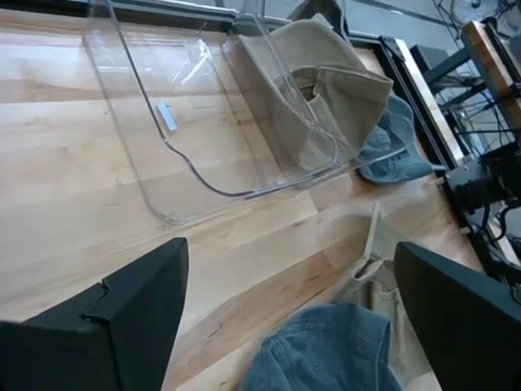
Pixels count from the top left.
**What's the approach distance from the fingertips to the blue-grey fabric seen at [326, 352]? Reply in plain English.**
The blue-grey fabric seen at [326, 352] lies ahead of the gripper tips, along the gripper axis, by 197 millimetres.

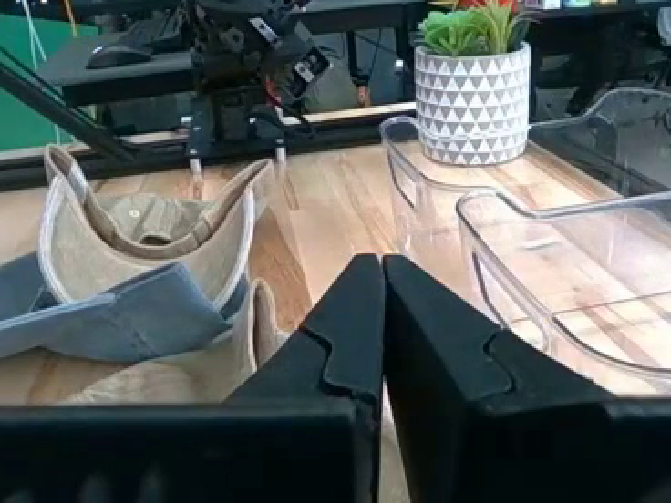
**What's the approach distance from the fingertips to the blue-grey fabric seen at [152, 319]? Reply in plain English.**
The blue-grey fabric seen at [152, 319] lies ahead of the gripper tips, along the gripper axis, by 203 millimetres.

